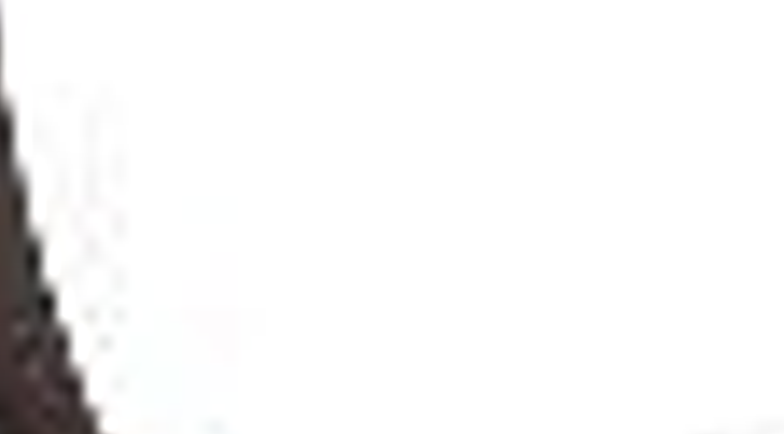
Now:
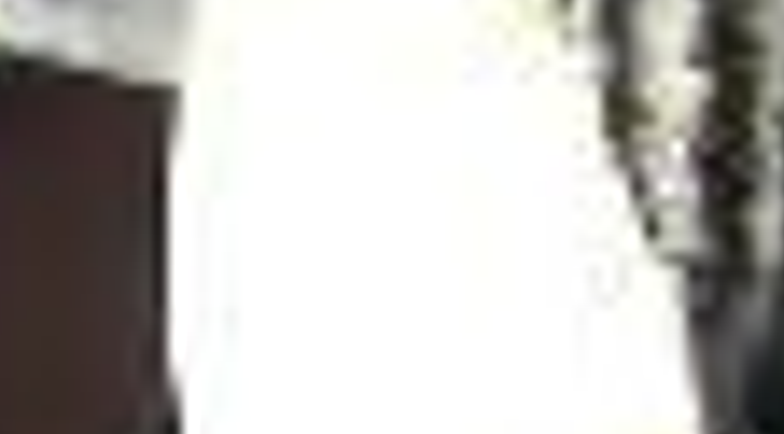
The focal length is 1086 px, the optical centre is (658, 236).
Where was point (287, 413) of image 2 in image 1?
[139, 247]
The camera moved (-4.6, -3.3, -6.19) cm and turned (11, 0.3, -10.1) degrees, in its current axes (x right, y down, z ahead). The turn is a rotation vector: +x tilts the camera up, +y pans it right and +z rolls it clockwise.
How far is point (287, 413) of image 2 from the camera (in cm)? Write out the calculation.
Match in image 1: (139, 247)
Lens distortion: too large to triangulate
Depth by eye ≈ 44.6 cm
